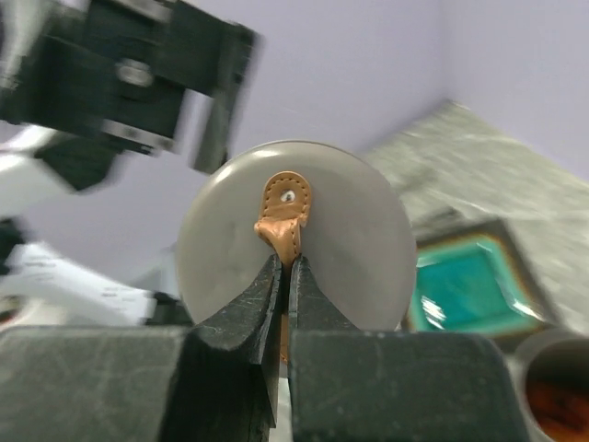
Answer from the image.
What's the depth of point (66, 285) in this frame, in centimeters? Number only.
48.7

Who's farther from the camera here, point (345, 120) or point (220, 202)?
point (345, 120)

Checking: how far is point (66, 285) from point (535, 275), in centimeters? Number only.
65.0

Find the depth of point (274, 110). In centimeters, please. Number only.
75.4

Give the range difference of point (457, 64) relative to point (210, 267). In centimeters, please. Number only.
63.5

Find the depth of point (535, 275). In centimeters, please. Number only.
50.8

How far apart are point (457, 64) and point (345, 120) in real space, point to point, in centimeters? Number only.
27.3

